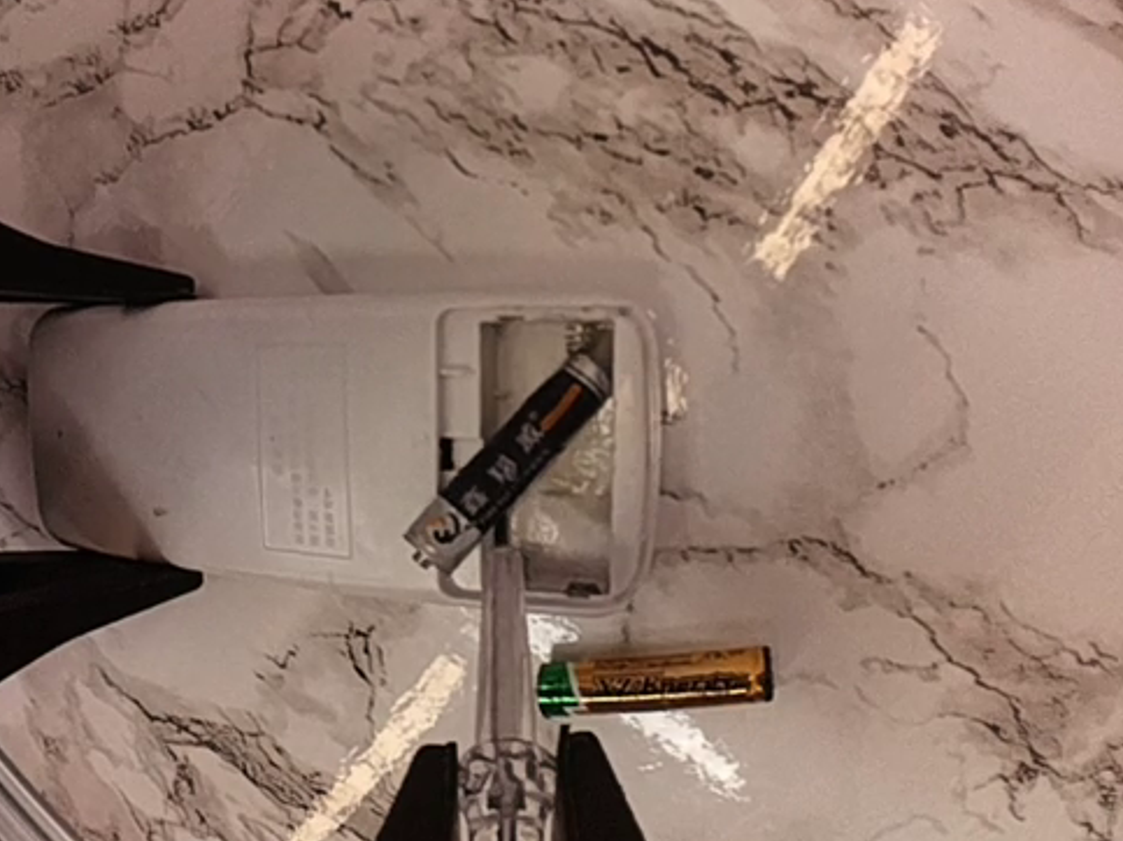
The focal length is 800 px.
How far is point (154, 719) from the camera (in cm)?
17.6
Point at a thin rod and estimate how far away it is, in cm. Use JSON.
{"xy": [494, 630], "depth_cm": 10.8}
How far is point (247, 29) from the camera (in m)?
0.16
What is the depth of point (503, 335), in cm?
13.4
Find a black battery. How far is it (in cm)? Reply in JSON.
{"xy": [510, 463], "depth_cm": 12.4}
